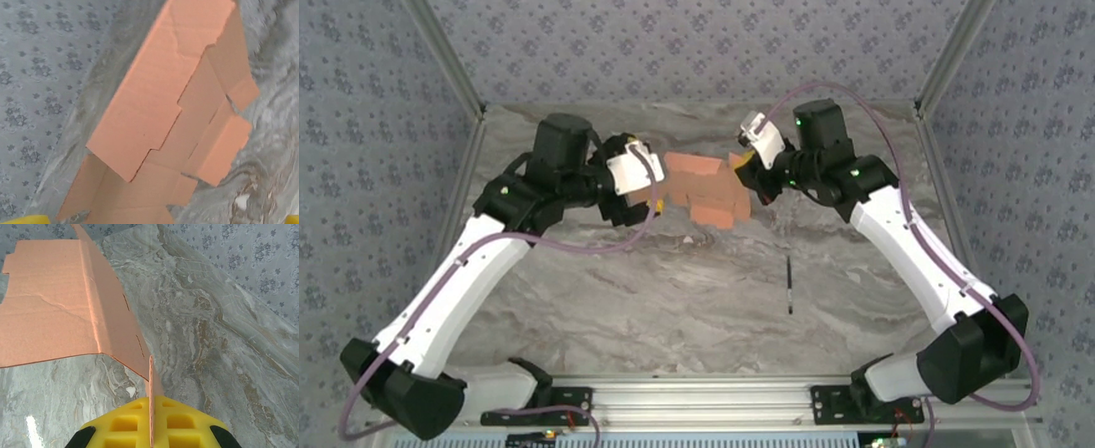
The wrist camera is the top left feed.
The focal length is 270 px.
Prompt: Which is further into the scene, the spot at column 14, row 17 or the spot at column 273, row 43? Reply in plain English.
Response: Of the two, the spot at column 14, row 17 and the spot at column 273, row 43, the farther is the spot at column 14, row 17.

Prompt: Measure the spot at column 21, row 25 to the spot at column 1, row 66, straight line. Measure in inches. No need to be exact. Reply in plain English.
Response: Measured point to point, the spot at column 21, row 25 and the spot at column 1, row 66 are 4 inches apart.

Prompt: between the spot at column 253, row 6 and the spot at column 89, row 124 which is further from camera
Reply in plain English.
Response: Between the spot at column 253, row 6 and the spot at column 89, row 124, the greater distance from the camera belongs to the spot at column 89, row 124.

